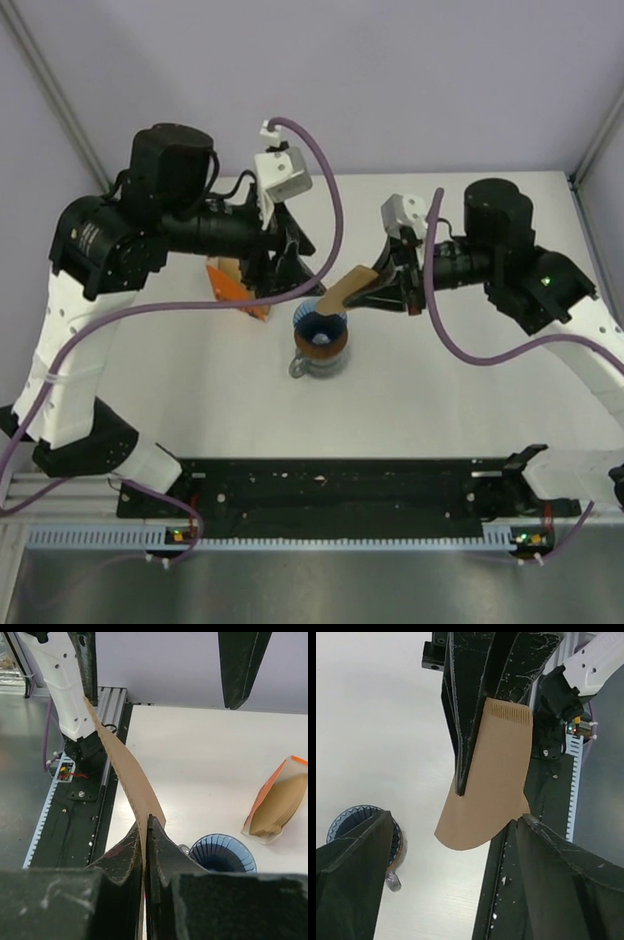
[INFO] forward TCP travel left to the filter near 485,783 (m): 0.04
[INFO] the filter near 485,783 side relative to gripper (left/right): right
